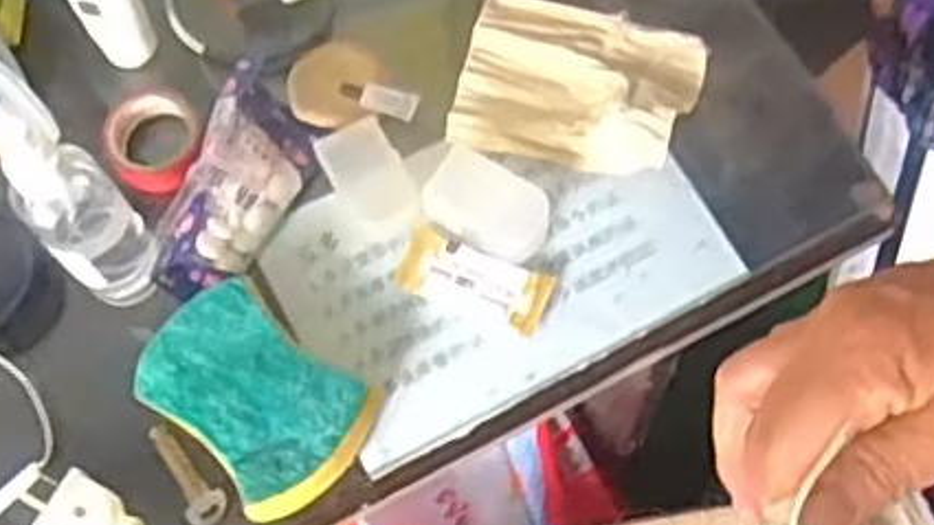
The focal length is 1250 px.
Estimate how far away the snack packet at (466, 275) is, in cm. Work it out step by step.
Edges: (403, 255), (549, 311)
Real size ≈ 7.6 cm
Size in the image = √((549 − 403)² + (311 − 255)²) = 156 px
Depth = focal length × real size ÷ size in the image = 1250 × 7.6 ÷ 156 = 60.9 cm
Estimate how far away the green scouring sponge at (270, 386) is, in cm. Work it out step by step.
Edges: (163, 324), (340, 481)
Real size ≈ 10.8 cm
Size in the image = √((340 − 163)² + (481 − 324)²) = 237 px
Depth = focal length × real size ÷ size in the image = 1250 × 10.8 ÷ 237 = 57.0 cm
